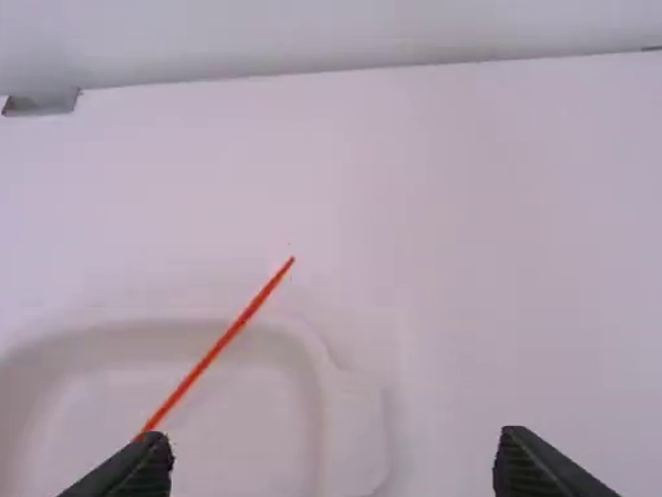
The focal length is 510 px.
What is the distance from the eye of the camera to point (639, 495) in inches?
9.78

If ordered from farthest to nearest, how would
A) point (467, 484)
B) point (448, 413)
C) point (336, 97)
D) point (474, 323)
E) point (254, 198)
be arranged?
point (336, 97) > point (254, 198) > point (474, 323) > point (448, 413) > point (467, 484)

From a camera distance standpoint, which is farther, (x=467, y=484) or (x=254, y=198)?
(x=254, y=198)

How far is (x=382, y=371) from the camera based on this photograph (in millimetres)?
294

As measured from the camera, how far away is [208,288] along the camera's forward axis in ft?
1.094

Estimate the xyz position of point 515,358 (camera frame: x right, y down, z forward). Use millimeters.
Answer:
(109, 65, 295)

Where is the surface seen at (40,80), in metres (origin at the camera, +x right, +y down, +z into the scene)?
(-0.270, -0.156, 0.475)

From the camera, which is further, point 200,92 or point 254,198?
point 200,92

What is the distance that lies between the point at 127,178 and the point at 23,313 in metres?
0.126

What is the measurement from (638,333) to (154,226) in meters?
0.328

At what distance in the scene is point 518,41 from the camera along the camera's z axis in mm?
469

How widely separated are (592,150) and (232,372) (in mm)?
317

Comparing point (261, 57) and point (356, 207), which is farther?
point (261, 57)

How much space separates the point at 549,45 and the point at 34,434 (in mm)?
508

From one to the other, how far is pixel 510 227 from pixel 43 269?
32.5 cm

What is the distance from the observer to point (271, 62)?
18.61 inches

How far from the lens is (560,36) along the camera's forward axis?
467 mm

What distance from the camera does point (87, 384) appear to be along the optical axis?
0.293 meters

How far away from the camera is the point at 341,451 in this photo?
0.760ft

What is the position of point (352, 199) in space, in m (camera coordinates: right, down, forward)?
(0.016, -0.036, 0.374)

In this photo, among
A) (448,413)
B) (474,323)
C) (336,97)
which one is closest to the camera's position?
(448,413)

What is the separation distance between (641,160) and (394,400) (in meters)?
0.274

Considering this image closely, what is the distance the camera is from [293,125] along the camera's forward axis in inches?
16.75
